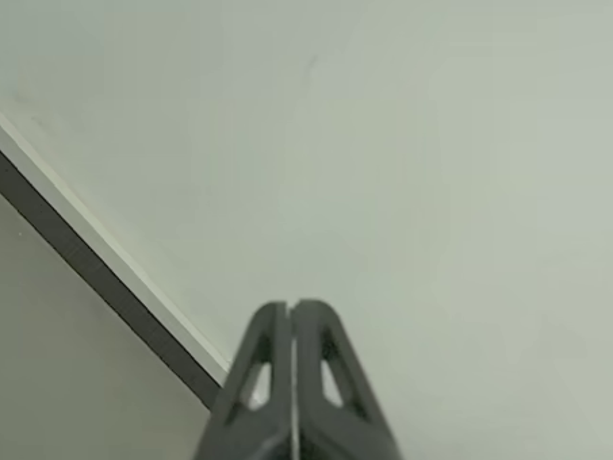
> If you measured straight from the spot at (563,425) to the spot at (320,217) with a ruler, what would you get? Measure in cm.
around 44.1 cm
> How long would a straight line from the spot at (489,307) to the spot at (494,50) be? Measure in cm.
around 29.8 cm
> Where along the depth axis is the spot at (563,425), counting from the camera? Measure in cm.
around 85.9 cm
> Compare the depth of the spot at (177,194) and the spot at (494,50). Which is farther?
the spot at (177,194)
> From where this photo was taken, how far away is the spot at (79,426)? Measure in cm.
around 68.0 cm
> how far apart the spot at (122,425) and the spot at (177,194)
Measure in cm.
around 27.4 cm
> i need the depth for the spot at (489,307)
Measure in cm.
around 76.7 cm
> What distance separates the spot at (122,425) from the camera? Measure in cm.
around 73.7 cm
